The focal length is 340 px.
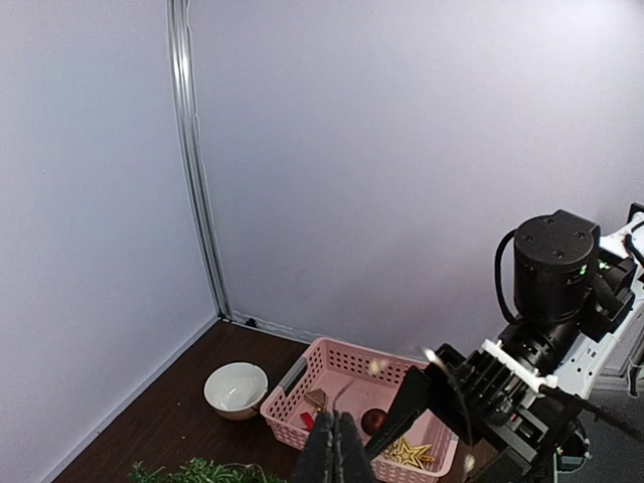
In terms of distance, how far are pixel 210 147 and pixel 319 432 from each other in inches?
28.58

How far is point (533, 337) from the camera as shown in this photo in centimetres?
21.6

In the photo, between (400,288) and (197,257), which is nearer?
(400,288)

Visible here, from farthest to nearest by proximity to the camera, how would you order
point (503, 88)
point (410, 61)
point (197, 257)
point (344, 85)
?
point (197, 257)
point (344, 85)
point (410, 61)
point (503, 88)

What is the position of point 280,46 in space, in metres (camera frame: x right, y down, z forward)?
(-0.094, -0.379, 0.545)

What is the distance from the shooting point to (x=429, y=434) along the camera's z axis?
502mm

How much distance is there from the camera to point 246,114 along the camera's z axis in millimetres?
630

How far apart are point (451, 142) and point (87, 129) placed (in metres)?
0.632

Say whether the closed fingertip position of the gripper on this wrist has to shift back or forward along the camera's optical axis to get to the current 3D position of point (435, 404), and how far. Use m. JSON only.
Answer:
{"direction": "forward", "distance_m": 0.128}

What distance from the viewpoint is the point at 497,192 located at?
0.515 m

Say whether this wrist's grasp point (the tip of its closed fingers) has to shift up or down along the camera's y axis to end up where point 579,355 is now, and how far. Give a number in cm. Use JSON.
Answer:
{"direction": "down", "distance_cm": 9.1}

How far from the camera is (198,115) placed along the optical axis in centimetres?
67.3

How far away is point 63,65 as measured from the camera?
390 mm

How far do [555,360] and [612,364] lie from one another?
0.561 meters

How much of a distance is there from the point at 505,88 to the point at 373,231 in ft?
1.154

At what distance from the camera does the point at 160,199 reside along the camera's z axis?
661 millimetres

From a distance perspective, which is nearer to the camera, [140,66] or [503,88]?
[503,88]

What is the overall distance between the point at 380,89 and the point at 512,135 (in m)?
0.230

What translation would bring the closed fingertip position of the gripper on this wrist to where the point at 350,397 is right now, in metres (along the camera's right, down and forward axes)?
(0.036, 0.218, 0.498)

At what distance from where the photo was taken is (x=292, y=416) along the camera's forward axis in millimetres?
550

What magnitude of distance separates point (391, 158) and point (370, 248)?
181mm

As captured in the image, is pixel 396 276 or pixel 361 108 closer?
pixel 361 108

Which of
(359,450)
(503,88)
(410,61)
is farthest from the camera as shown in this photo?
(410,61)

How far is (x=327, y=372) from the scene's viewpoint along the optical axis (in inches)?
25.64

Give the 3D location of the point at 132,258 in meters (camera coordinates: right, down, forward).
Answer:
(-0.403, 0.012, 0.609)

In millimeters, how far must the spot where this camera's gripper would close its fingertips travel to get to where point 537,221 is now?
204

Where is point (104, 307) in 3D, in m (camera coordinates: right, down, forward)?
(-0.438, 0.107, 0.549)
